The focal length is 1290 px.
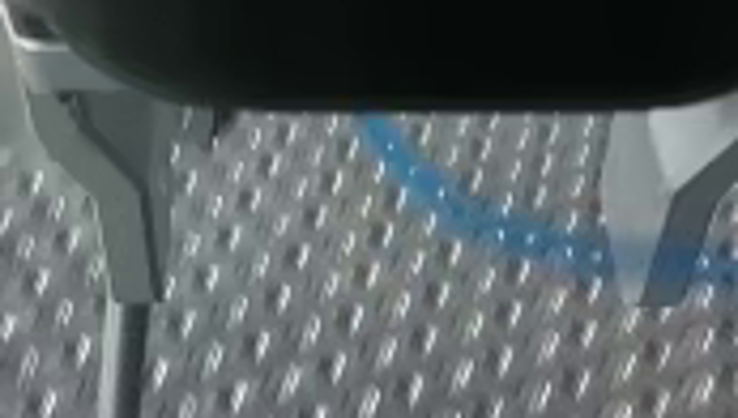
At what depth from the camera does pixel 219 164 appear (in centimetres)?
39.1

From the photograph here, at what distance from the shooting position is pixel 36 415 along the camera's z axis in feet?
0.972

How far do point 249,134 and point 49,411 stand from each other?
0.135 metres

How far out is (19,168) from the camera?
0.374m

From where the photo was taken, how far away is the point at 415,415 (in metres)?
0.317

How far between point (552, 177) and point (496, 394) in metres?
0.107

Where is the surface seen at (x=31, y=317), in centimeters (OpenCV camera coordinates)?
(-8.5, 2.7, 32.3)

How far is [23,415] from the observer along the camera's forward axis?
296 millimetres

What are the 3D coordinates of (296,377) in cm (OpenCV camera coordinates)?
(-1.8, 4.2, 32.1)

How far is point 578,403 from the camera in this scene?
330 mm

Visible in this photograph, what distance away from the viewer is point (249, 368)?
0.321 metres

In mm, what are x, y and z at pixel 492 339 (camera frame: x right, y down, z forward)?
(33, 34, 346)

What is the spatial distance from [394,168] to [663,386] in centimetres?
11.0

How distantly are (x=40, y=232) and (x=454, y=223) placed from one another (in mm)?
120

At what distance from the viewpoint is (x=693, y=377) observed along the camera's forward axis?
1.137 feet

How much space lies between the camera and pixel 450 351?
0.338 meters
